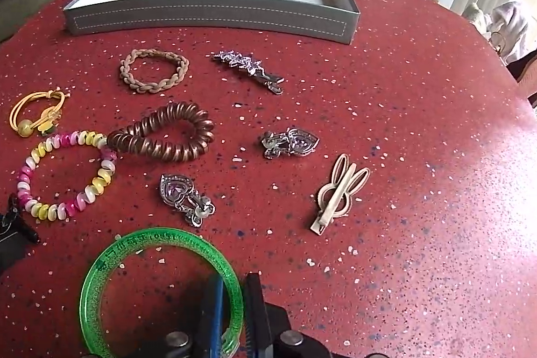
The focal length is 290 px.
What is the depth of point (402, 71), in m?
0.208
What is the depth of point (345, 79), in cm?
19.6
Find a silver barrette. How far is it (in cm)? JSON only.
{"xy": [231, 58], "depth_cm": 19.2}
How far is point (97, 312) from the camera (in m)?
0.124
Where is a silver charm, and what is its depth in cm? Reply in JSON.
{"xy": [180, 194], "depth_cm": 14.5}
